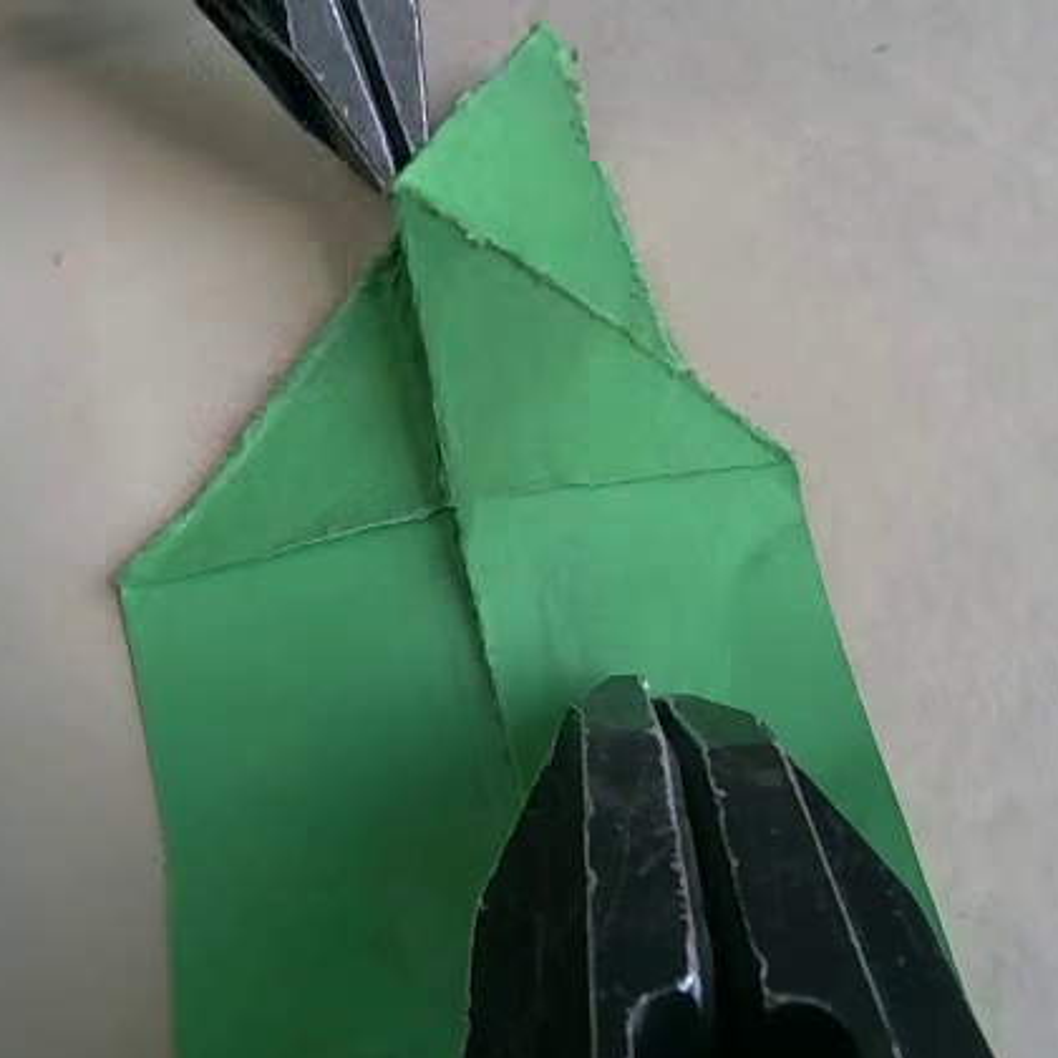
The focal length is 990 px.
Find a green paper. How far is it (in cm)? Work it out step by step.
Pixel: (492, 505)
Edge pixels: (147, 728), (781, 449)
Apparent span = sqrt((781 - 147)^2 + (728 - 449)^2) = 693 px
Real span: about 8.0 cm
Depth = focal length * real span / apparent span = 990 * 8.0 / 693 = 11.4 cm
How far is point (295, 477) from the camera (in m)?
0.118
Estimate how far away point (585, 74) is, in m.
0.145
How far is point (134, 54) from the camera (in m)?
0.144
